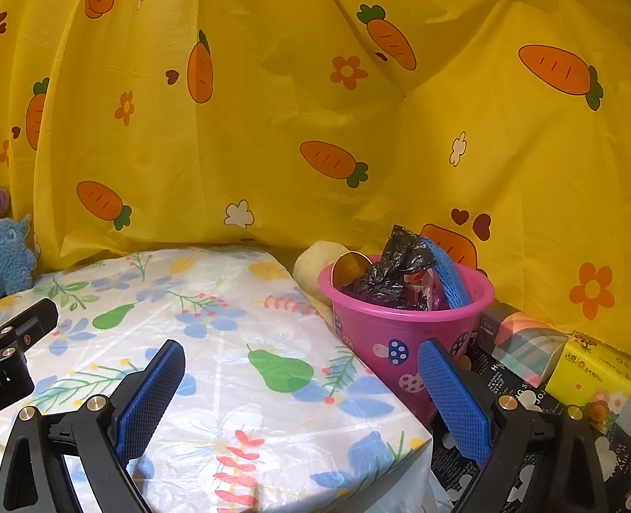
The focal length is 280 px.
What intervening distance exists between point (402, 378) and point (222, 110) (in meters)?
0.559

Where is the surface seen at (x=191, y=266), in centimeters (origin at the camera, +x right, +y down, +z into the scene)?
(-25.1, 1.8, 53.8)

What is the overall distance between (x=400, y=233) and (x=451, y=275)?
0.278 ft

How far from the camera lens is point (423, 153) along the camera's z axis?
22.74 inches

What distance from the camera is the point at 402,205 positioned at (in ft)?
2.186

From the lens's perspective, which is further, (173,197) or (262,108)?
(262,108)

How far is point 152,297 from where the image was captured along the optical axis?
430 millimetres

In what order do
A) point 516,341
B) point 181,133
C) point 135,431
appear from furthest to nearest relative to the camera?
point 181,133, point 516,341, point 135,431

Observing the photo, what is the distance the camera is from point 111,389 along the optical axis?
0.739ft

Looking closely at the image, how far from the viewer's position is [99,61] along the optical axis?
15.55 inches

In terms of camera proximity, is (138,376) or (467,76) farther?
(467,76)

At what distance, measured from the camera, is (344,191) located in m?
0.685

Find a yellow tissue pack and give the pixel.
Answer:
(591, 374)

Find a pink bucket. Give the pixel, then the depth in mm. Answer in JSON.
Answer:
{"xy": [403, 333], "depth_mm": 280}

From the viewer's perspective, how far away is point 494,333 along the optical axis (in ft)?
1.248

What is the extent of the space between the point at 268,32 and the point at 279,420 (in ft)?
2.357

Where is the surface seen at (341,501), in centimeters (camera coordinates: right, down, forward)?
(2.6, 20.1, 16.8)

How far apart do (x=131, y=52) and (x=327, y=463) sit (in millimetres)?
782

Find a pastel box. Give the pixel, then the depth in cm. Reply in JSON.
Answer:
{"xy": [527, 346], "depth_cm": 31.8}

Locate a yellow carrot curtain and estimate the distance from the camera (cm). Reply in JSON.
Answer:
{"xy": [302, 126], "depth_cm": 60.9}

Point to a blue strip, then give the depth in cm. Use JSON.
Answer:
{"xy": [449, 273], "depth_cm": 33.0}

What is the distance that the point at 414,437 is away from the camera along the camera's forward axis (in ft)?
0.668
